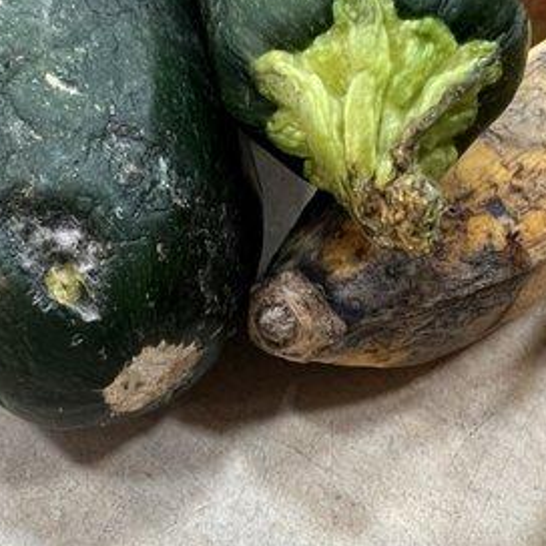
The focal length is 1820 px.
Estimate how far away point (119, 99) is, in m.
0.33
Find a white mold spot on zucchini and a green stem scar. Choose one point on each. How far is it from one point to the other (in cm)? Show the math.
White mold spot on zucchini: pixel (61, 265), depth ≈ 31.9 cm
Green stem scar: pixel (378, 109), depth ≈ 30.9 cm
Offset across the image ≈ 6.1 cm
Depth offset = 31.9 - 30.9 = 1.0 cm
Total distance = sqrt(offset across the image^2 + depth offset^2) = sqrt(6.1^2 + 1.0^2) = 6.2 cm
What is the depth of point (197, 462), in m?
0.36
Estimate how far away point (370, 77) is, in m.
0.31
